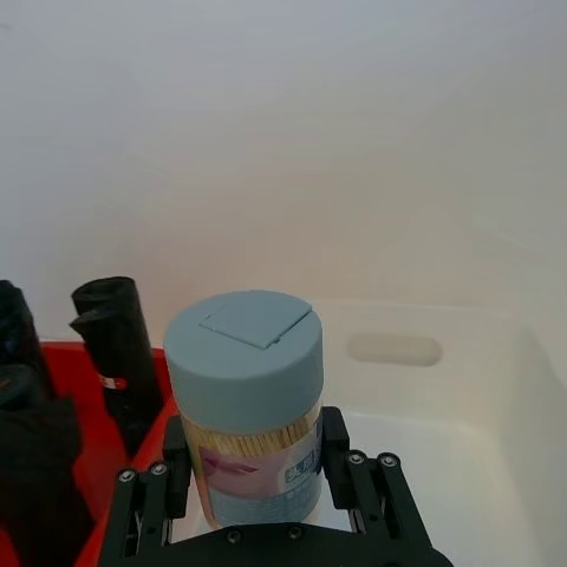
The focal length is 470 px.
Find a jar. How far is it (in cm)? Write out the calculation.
Pixel: (241, 349)
Edges: (181, 413), (319, 403)
Size in the image = √((319 - 181)² + (413 - 403)²) = 138 px
True size ≈ 3.8 cm
Distance from the camera = focal length × true size / size in the image = 470 × 3.8 / 138 = 12.9 cm
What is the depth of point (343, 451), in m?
0.14
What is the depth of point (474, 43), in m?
0.33
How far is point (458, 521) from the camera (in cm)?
33.0
